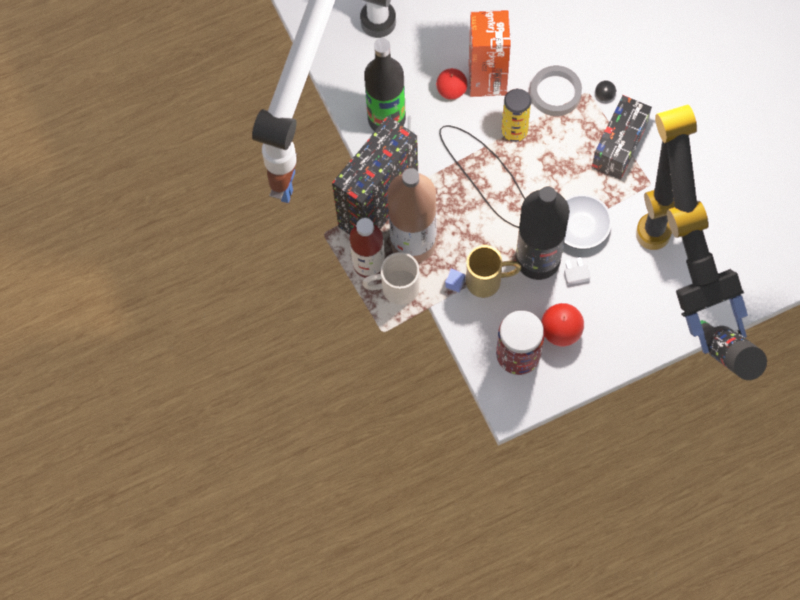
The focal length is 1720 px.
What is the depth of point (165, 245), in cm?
428.0
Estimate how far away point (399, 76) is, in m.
3.206
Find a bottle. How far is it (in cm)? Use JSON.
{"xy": [367, 248], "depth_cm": 315.1}
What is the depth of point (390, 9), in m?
3.442
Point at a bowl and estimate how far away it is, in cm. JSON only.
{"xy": [587, 221], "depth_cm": 330.9}
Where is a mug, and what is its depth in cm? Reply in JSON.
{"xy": [397, 278], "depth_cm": 327.8}
